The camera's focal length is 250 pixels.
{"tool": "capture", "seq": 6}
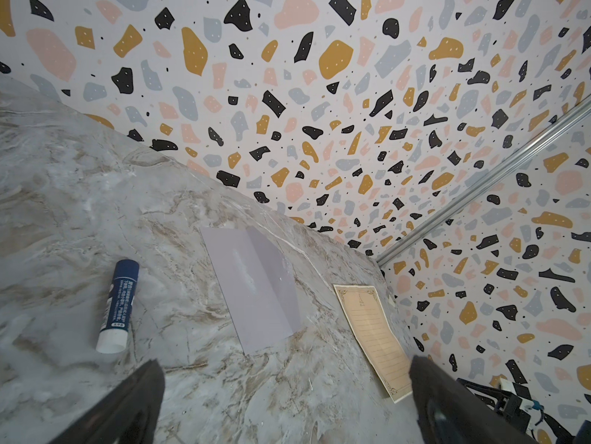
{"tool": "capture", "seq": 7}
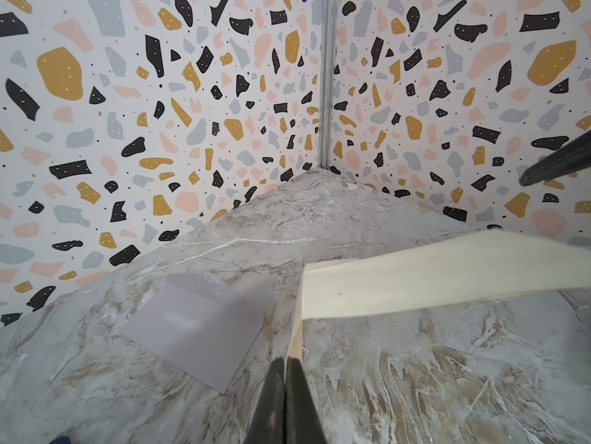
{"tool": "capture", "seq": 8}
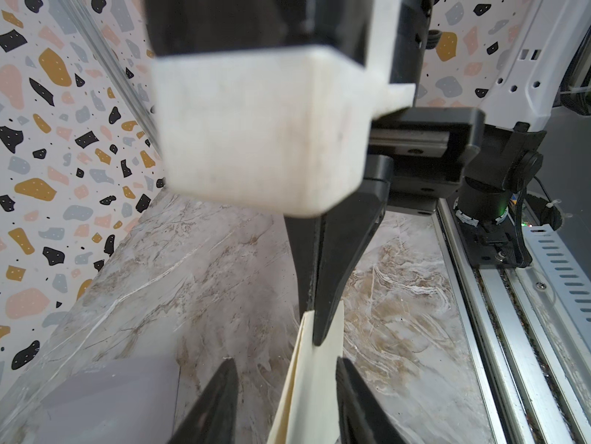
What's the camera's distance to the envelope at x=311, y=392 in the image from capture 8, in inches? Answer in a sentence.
That's 4.7 inches.
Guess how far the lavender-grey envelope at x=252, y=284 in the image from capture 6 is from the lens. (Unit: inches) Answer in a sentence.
The camera is 17.3 inches from the lavender-grey envelope at x=252, y=284 in the image from capture 6.
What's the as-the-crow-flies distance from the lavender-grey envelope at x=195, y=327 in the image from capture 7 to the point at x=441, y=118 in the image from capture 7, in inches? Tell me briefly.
Close to 27.3 inches.
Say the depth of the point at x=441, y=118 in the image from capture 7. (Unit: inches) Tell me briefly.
Looks like 24.7 inches.
